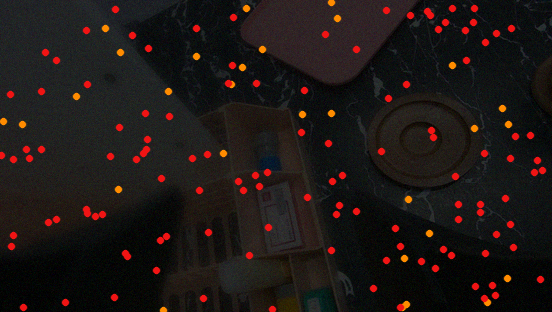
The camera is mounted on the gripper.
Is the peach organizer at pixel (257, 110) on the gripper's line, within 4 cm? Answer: no
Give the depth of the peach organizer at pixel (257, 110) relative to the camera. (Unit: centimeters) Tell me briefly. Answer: Measured from the camera, the peach organizer at pixel (257, 110) is 32.5 cm away.
